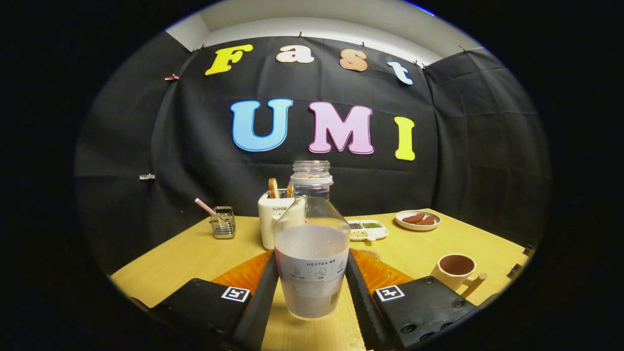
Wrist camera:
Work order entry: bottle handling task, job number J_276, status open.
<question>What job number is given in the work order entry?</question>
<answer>Job number J_276</answer>
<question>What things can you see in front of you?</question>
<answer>I can see a clear bottle, a white holder, a small wire basket, a white tray, a plate of food, a brown cup, a table and colourful letters on a black curtain.</answer>
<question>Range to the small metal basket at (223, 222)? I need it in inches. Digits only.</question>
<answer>18.5</answer>
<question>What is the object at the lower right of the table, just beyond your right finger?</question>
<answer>It is a brown cup with a handle.</answer>
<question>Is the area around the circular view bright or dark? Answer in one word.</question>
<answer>Dark</answer>
